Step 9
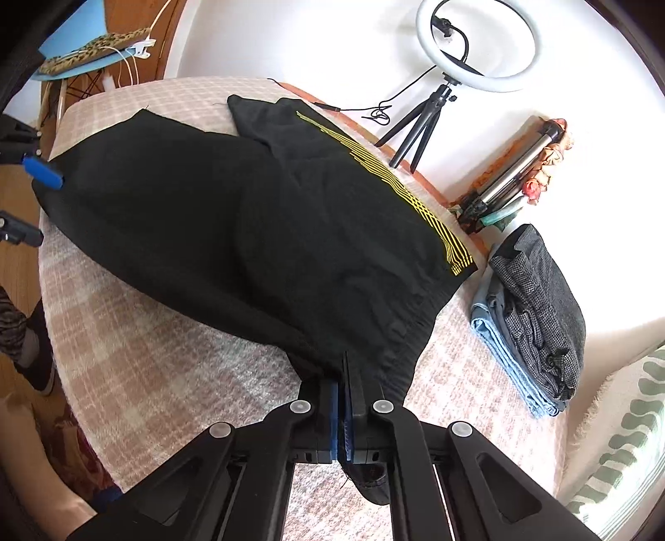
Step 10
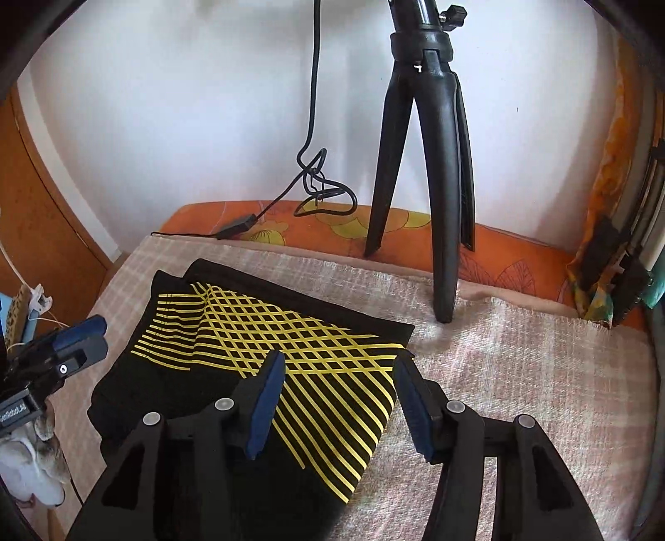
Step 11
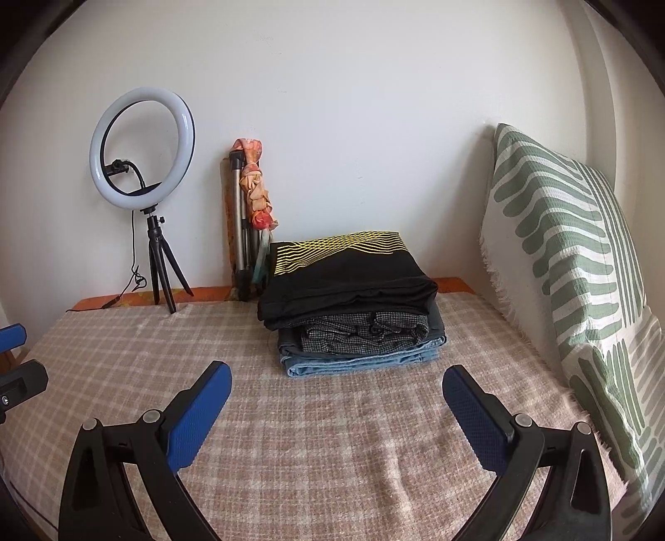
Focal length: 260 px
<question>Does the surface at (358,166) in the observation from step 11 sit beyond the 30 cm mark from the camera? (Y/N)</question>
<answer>Y</answer>
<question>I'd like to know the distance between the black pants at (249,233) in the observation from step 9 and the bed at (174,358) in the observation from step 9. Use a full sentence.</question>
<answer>The estimated distance from the bed at (174,358) in the observation from step 9 to the black pants at (249,233) in the observation from step 9 is 11.0 cm.</answer>
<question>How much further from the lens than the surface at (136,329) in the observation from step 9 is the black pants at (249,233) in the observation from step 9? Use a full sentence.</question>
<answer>Behind the surface at (136,329) in the observation from step 9, at a greater camera distance, sits the black pants at (249,233) in the observation from step 9, by 6.6 cm.</answer>
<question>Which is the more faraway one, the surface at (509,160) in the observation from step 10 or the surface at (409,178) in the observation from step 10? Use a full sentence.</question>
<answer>Given the surface at (509,160) in the observation from step 10 and the surface at (409,178) in the observation from step 10, the farther one from the lens is the surface at (409,178) in the observation from step 10.</answer>
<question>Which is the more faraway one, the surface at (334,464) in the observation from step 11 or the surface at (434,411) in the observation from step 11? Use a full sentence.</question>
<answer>Between the surface at (434,411) in the observation from step 11 and the surface at (334,464) in the observation from step 11, the one that lies farther from the camera is the surface at (434,411) in the observation from step 11.</answer>
